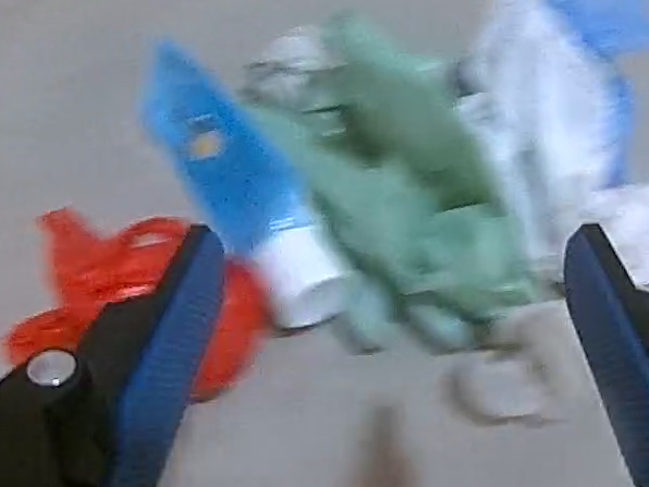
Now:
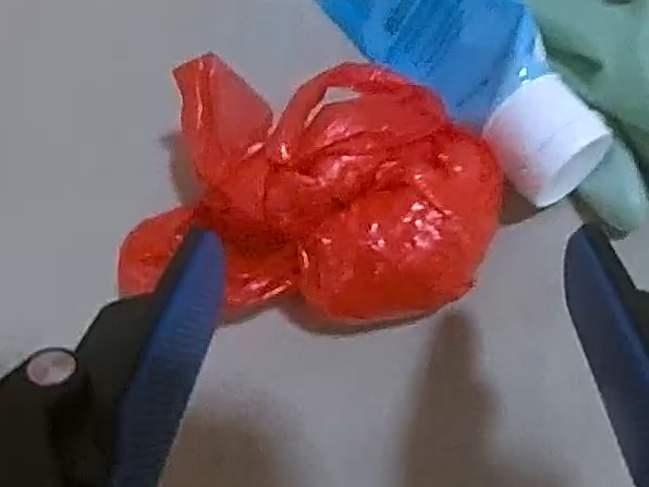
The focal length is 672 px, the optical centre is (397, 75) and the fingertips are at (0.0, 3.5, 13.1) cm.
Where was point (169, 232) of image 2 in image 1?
[39, 327]
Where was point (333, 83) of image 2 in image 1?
[142, 231]
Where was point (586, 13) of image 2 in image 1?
[342, 177]
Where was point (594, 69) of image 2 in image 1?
[349, 220]
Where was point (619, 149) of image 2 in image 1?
[368, 284]
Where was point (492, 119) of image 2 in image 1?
[251, 261]
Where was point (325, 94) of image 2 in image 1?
[134, 239]
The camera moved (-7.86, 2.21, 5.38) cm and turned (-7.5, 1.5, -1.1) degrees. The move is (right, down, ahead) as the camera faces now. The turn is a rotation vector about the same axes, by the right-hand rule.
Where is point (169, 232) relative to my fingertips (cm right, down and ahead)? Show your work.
Same point in image 1: (39, 327)
Lens distortion: too large to triangulate
Depth ~ 15.4 cm
Right of the camera ~ -5.6 cm
Down from the camera ~ 3.8 cm
From the fingertips = (right, down, depth) - fingertips = (-5.6, 3.8, 15.4) - (0.0, 3.5, 13.1) = (-5.6, 0.3, 2.3) cm
Would closing now pinch that exact spot? no
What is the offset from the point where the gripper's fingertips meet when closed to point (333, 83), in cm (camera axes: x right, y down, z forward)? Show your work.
Same point in image 1: (142, 231)
Lens distortion: too large to triangulate
Depth ~ 15.9 cm
Right of the camera = (x - centre x) * depth / focal length = (333 - 397) * 15.9 / 672 = -1.5 cm
Down from the camera = (y - centre y) * depth / focal length = (83 - 75) * 15.9 / 672 = 0.2 cm
From the fingertips = (right, down, depth) - fingertips = (-1.5, 0.2, 15.9) - (0.0, 3.5, 13.1) = (-1.5, -3.3, 2.8) cm
Would closing now pinch that exact spot? no
